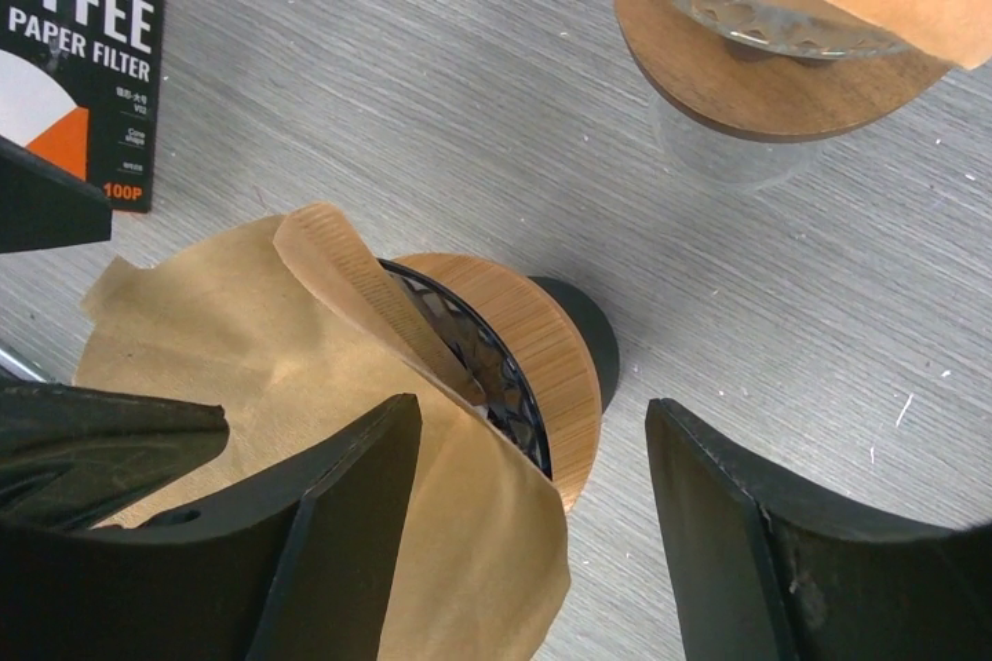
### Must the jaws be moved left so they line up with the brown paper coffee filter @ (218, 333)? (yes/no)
yes

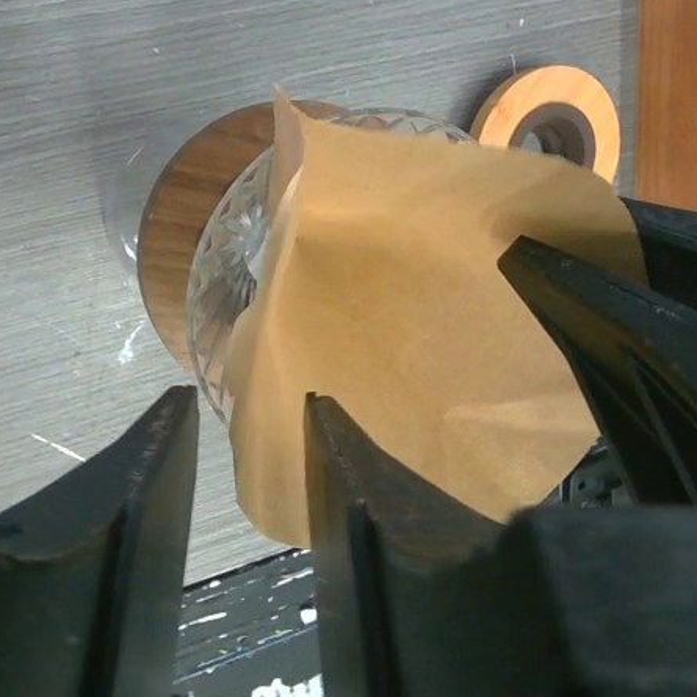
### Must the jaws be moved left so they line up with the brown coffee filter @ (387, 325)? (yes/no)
no

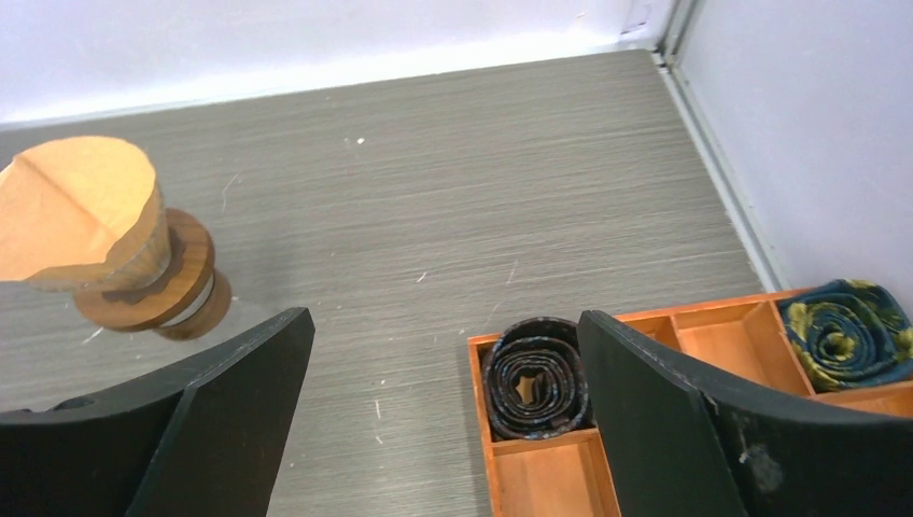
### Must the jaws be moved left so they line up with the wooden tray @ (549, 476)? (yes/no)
no

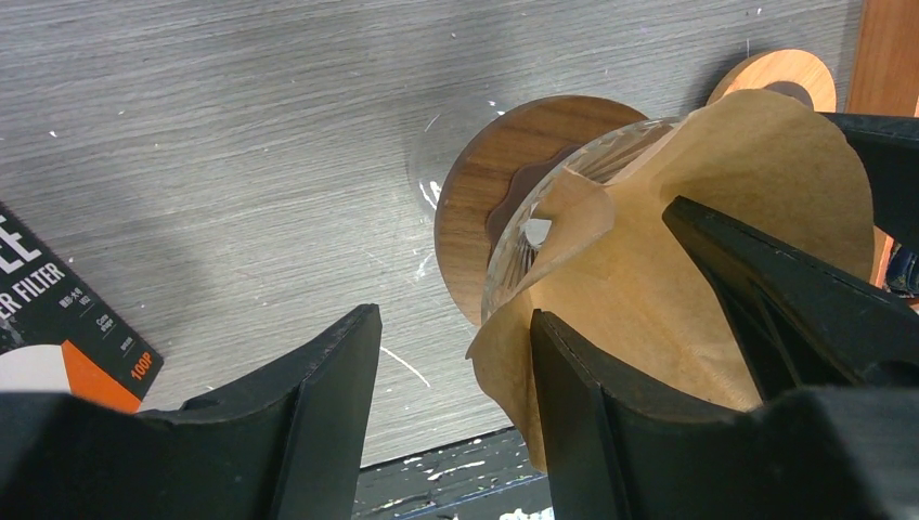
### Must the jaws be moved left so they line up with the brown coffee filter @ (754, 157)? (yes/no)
no

